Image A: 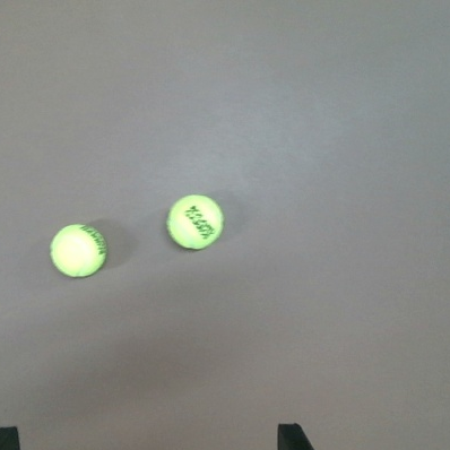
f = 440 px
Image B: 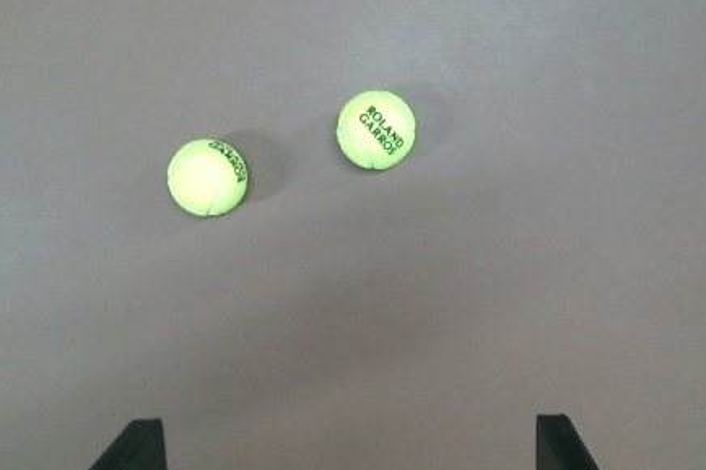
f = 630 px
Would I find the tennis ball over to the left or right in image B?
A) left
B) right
A)
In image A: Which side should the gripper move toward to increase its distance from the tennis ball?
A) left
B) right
B)
